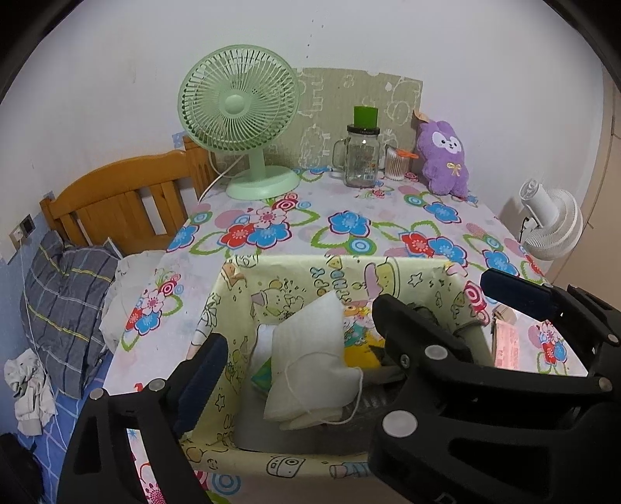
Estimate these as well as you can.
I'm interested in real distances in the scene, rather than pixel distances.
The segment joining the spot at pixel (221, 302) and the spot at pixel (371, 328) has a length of 0.11 m.
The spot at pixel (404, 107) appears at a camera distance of 0.49 m.
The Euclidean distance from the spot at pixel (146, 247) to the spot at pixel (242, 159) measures 0.51 m.
